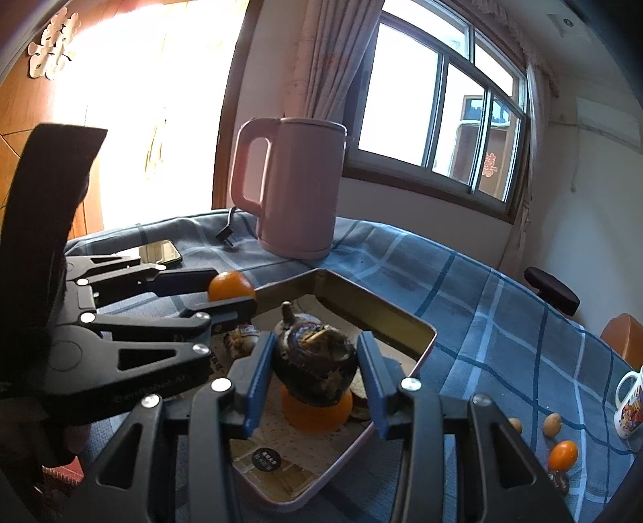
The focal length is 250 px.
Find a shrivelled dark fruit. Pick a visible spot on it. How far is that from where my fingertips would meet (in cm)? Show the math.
Where the fingertips would meet: pixel (315, 343), depth ≈ 12.9 cm
Shrivelled dark fruit: pixel (313, 356), depth ≈ 10.3 cm
Ahead = object depth - fingertip depth = 10.3 - 12.9 = -2.6 cm
Right of the fingertips ≈ -0.1 cm
Down from the fingertips ≈ -0.1 cm
Total distance = √(ahead² + right² + down²) = √((-2.6)² + (-0.1)² + (-0.1)²) = 2.6 cm
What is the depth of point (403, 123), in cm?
115.7
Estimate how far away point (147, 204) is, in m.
1.117
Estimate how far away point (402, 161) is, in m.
1.226
